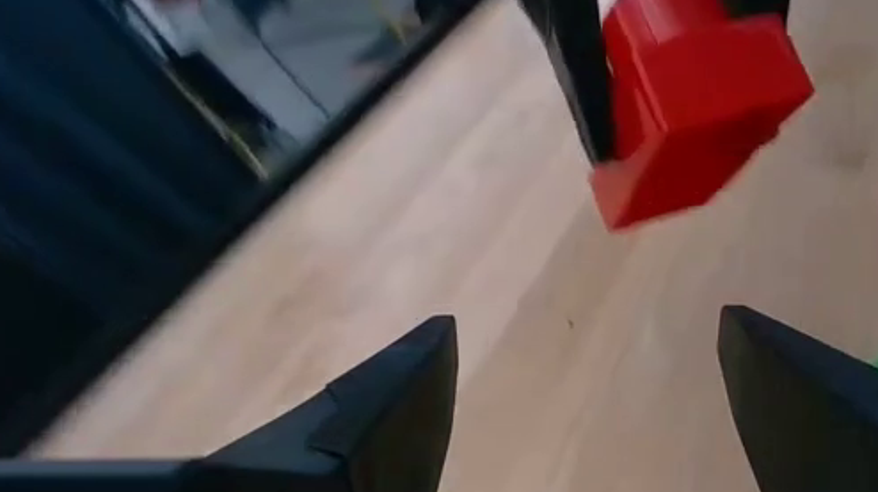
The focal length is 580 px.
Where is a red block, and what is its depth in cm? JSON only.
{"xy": [713, 84], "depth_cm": 10.9}
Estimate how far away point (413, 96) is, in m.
0.568
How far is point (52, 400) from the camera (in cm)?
41.0
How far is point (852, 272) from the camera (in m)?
0.253
